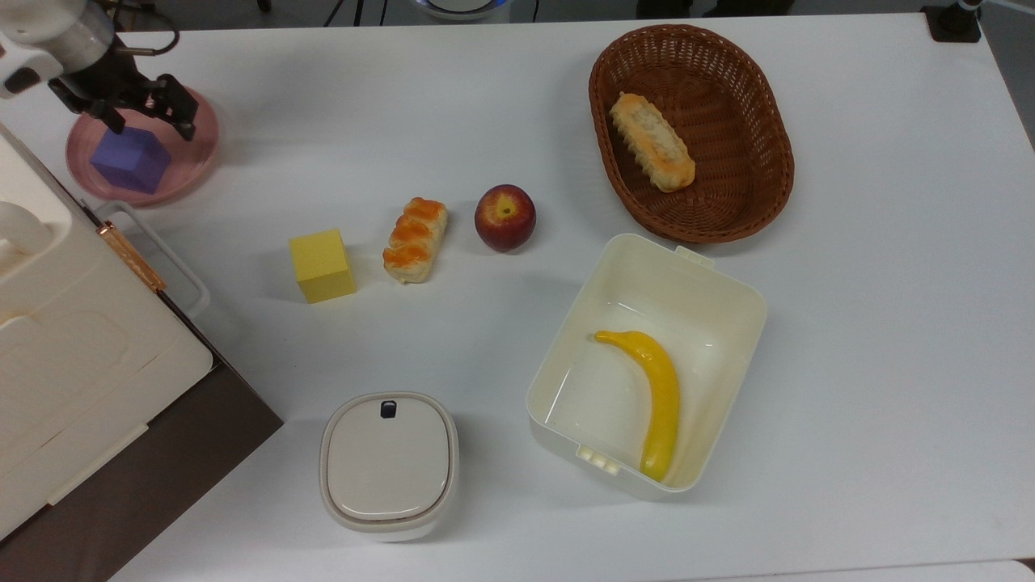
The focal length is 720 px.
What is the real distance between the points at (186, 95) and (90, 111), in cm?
12.3
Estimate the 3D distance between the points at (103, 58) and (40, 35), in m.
0.07
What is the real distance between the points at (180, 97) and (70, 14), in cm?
15.1
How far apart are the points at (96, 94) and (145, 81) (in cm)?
5.5
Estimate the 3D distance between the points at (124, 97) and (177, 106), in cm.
5.5
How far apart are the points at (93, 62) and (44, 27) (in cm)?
7.3
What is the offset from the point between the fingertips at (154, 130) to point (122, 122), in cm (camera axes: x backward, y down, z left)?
-0.2, -1.1, 4.1
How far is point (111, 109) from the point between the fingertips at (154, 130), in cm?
5.1
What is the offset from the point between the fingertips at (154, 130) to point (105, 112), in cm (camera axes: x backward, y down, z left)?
3.1, -1.4, 4.3
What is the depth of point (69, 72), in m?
0.73
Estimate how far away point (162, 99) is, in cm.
79.0
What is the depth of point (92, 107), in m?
0.82
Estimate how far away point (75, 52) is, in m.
0.70
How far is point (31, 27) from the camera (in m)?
0.66
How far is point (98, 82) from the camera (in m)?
0.74
